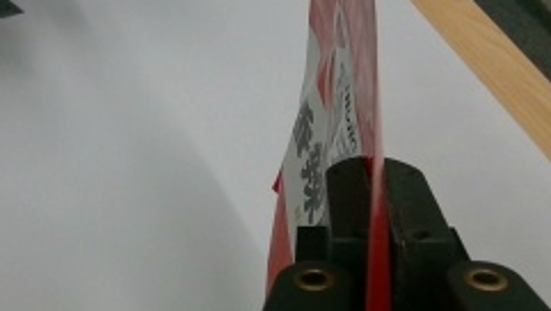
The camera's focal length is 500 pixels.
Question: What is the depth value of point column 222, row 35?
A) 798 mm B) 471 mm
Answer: B

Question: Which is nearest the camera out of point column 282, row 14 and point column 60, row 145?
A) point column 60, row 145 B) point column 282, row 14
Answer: A

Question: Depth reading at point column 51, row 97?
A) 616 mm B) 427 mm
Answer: B

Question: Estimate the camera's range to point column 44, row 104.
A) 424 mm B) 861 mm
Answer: A

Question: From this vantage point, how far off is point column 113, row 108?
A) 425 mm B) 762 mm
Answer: A

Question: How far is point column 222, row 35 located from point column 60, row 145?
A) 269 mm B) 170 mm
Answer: B

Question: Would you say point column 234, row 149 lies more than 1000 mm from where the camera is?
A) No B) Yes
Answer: A

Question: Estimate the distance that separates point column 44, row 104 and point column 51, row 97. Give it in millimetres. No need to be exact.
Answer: 8 mm

